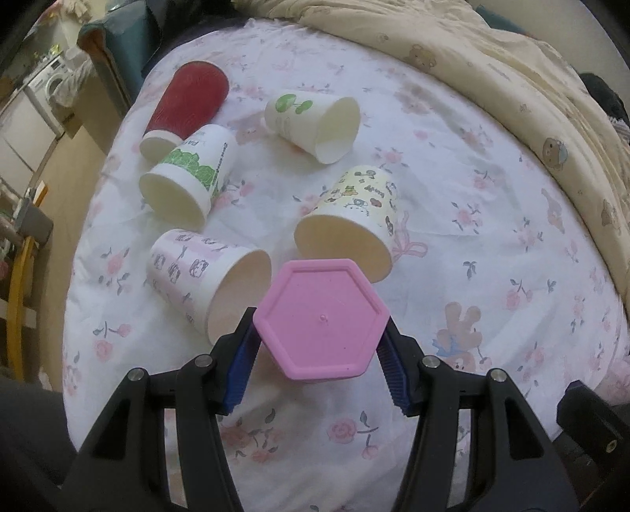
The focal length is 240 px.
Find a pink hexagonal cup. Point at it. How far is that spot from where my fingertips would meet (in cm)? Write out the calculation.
Where the fingertips would meet: pixel (316, 316), depth: about 13.1 cm
Pink hexagonal cup: pixel (321, 319), depth: about 8.6 cm
Forward = object depth - fingertip depth = 8.6 - 13.1 = -4.5 cm
Right of the fingertips: about 0.2 cm
Down from the fingertips: about -1.1 cm
Total distance = sqrt(forward^2 + right^2 + down^2) = sqrt((-4.5)^2 + 0.2^2 + (-1.1)^2) = 4.6 cm
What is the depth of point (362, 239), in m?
0.14
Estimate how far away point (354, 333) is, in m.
0.08
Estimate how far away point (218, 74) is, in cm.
22.1
